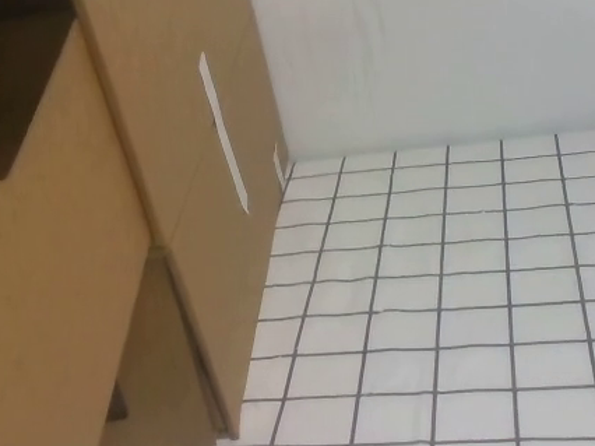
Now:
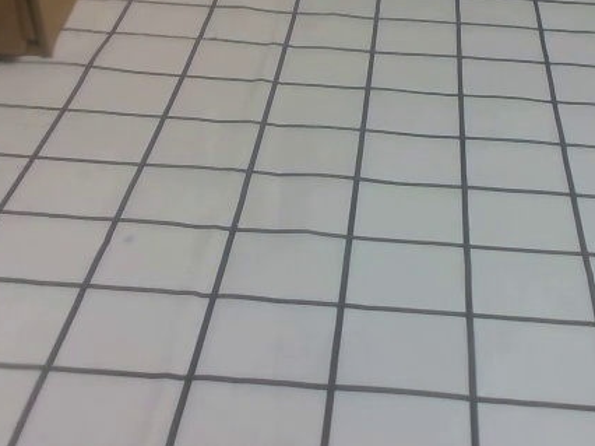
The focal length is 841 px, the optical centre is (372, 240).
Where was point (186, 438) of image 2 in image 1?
out of view
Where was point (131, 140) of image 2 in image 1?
out of view
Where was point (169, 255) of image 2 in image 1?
out of view
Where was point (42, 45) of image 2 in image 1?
[230, 431]
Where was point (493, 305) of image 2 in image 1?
out of view
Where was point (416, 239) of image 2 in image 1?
out of view
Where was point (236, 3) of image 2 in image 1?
[384, 344]
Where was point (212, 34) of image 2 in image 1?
[369, 387]
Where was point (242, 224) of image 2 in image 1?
out of view
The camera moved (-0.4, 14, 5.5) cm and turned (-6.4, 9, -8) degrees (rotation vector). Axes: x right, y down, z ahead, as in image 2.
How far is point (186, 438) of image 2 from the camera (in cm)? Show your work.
Match in image 1: out of view, so can't triangulate
Estimated depth: about 26.5 cm
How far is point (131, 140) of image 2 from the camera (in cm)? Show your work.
Match in image 1: out of view, so can't triangulate
Estimated depth: about 38.7 cm
